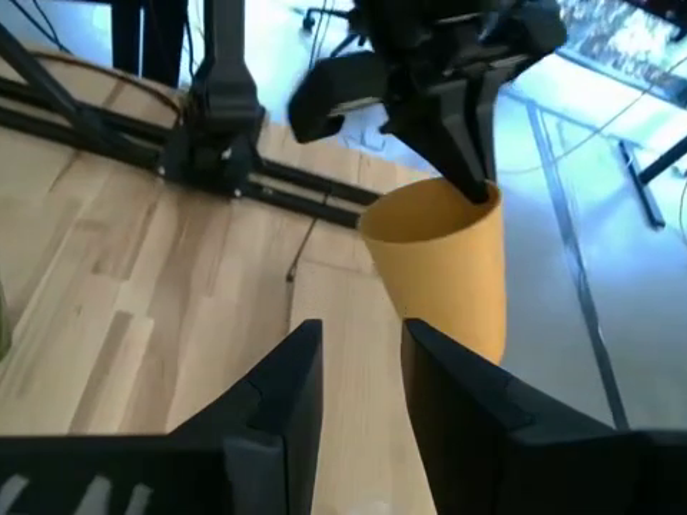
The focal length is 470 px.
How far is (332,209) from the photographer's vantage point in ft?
2.364

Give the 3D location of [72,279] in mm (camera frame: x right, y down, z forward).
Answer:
(-315, 26, 522)

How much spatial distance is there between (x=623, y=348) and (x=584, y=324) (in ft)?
0.687

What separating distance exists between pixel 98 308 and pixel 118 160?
0.770 feet

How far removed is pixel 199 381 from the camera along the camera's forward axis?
51.1 cm

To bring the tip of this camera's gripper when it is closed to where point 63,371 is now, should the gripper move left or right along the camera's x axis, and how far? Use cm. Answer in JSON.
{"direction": "left", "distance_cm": 29.7}

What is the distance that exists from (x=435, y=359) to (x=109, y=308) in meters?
0.523

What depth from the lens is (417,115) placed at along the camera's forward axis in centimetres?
28.2

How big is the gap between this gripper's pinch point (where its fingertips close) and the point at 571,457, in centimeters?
6.5

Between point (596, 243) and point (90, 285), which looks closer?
point (90, 285)

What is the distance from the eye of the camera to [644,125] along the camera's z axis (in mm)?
3751

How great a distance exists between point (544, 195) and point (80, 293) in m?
2.615

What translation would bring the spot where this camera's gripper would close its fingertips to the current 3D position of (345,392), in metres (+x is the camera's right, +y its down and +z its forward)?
(-0.004, 0.133, 0.409)

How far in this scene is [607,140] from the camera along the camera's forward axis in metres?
3.390

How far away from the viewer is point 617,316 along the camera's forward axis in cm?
229.1

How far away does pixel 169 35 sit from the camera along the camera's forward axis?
0.872 metres

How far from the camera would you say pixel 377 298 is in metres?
0.612

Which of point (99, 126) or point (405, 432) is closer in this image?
point (405, 432)

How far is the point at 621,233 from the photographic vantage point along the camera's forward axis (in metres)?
2.730

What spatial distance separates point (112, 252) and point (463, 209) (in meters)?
0.439

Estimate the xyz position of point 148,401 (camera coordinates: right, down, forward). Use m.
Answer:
(-0.207, 0.152, 0.480)

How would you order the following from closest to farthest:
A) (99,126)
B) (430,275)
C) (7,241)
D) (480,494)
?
1. (480,494)
2. (430,275)
3. (7,241)
4. (99,126)

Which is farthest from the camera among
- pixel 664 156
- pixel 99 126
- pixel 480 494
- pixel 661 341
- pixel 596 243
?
pixel 664 156

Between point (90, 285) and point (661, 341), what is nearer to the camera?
point (90, 285)

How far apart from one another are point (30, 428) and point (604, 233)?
2.872 meters

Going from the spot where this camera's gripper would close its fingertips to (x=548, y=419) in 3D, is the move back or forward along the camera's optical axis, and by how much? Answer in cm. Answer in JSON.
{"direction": "back", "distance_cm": 4.7}

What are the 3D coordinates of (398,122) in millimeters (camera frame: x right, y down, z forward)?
(34, -84, 288)
